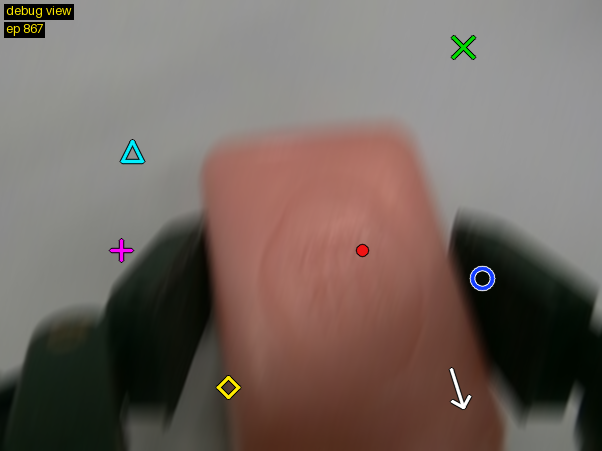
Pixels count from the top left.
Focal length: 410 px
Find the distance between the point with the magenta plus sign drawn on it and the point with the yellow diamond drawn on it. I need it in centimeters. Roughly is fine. About 6 cm.
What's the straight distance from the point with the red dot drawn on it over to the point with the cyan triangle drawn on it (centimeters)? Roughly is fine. About 8 cm.
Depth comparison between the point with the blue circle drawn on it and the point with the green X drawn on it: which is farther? The point with the green X drawn on it.
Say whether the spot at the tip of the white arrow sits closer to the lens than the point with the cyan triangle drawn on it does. Yes.
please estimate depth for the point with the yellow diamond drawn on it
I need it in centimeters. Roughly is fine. About 7 cm.
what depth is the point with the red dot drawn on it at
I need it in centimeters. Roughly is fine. About 8 cm.
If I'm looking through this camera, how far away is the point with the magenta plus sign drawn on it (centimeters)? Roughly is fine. About 11 cm.
